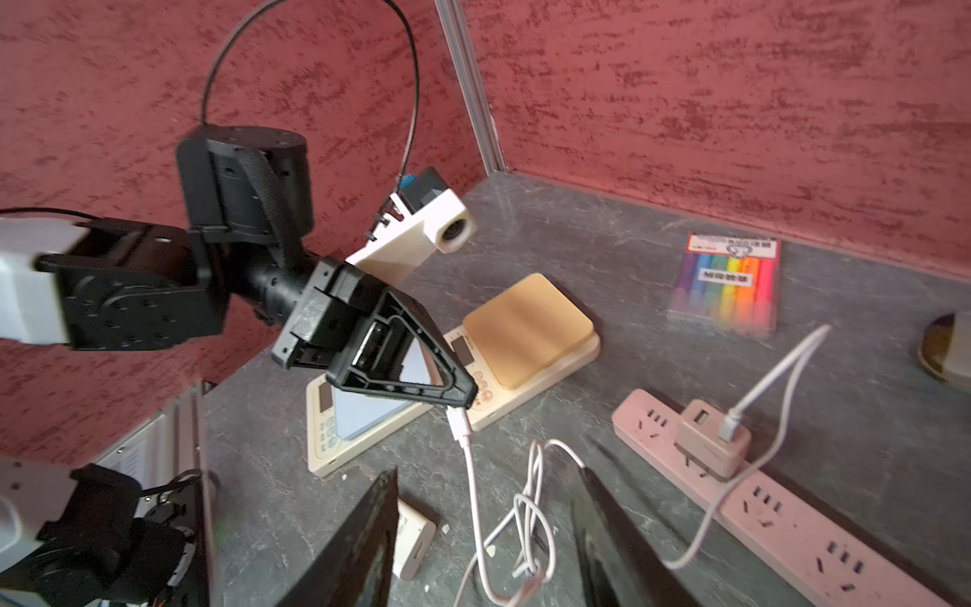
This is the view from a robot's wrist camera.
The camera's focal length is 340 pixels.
Compute the distance from the fingertips to the pink power strip. No need to be exact. Write numbers in words. Answer: two hundred seventy-four millimetres
Quick one: fingertip distance to the connector near 719,456? No need to be exact. Write numbers in words. Answer: two hundred thirty millimetres
